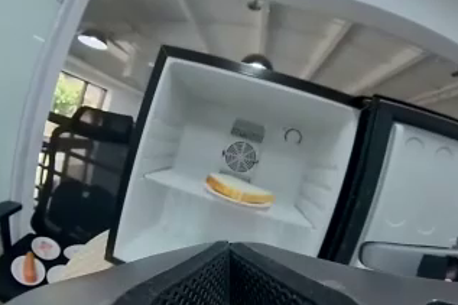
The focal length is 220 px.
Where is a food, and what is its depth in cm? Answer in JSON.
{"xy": [229, 187], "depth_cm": 42.9}
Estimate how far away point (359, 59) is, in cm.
308.9
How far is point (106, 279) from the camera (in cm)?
6.6
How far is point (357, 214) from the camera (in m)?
0.303
